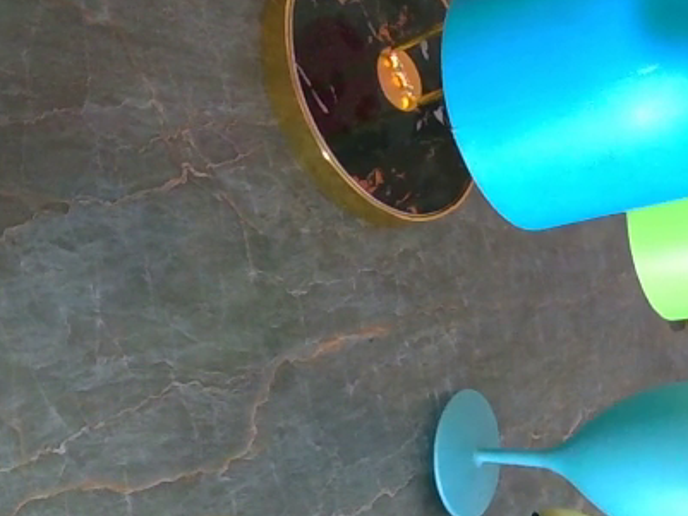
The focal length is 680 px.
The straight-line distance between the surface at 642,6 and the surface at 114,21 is 207 mm.
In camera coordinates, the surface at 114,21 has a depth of 281 mm.
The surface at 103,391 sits 253 mm from the camera.
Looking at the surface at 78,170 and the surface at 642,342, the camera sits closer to the surface at 78,170.
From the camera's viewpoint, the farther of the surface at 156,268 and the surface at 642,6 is the surface at 156,268.
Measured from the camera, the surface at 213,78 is 311 mm away.
